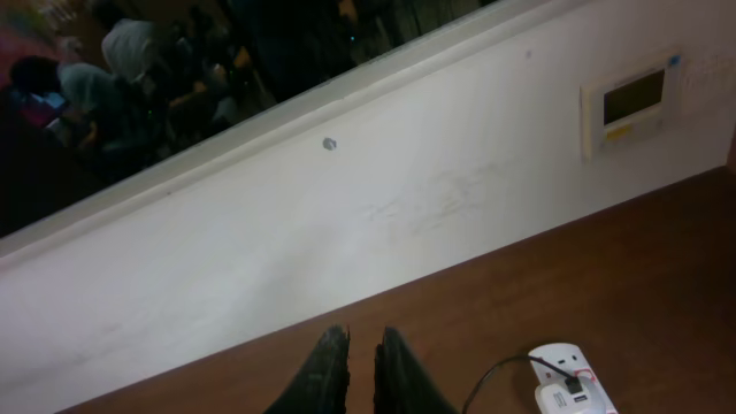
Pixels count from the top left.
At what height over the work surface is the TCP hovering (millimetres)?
486 mm.

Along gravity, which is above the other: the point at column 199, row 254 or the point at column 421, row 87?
The point at column 421, row 87.

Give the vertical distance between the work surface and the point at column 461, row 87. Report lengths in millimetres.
329 mm.

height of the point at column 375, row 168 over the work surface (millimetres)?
266 mm.

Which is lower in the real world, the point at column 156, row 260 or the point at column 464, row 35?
The point at column 156, row 260.

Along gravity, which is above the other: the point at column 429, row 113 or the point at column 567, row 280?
The point at column 429, row 113.

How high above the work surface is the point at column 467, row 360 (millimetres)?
0 mm.

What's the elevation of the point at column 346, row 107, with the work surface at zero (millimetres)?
368 mm.

